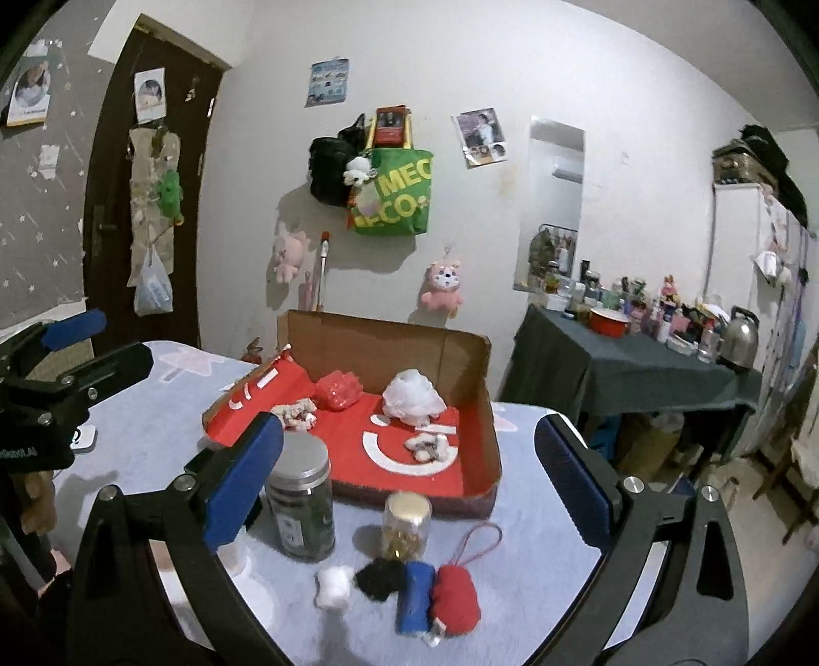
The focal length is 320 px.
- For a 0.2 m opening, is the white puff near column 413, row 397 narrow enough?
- yes
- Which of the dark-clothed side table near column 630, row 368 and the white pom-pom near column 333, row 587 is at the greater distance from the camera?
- The dark-clothed side table is further.
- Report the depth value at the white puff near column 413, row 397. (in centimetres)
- 46.8 cm, roughly.
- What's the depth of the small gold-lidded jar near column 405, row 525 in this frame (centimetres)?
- Approximately 22.3 cm.
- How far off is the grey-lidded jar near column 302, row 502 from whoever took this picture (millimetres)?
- Estimated at 205 mm.
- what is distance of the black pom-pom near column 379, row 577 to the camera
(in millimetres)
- Roughly 207 mm from the viewpoint.
